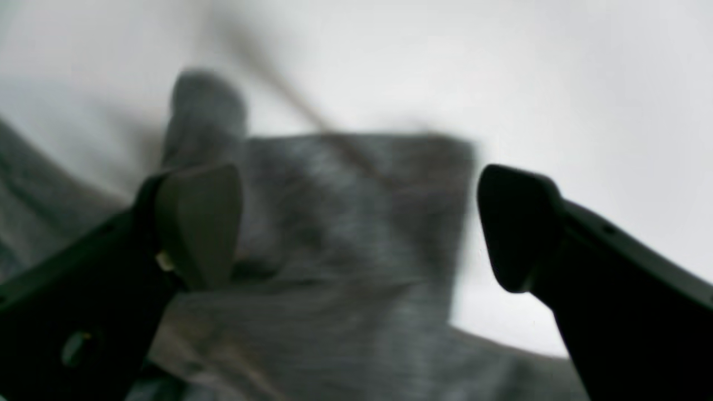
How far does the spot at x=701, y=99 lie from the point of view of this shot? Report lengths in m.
roughly 0.141m
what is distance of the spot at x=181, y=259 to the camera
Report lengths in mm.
roughly 71mm
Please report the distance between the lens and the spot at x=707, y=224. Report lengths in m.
roughly 0.141m
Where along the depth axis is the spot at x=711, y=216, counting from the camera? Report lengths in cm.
roughly 14.1cm
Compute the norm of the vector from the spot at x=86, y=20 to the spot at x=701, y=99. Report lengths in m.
roughly 0.349m
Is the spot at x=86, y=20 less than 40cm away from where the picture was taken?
yes
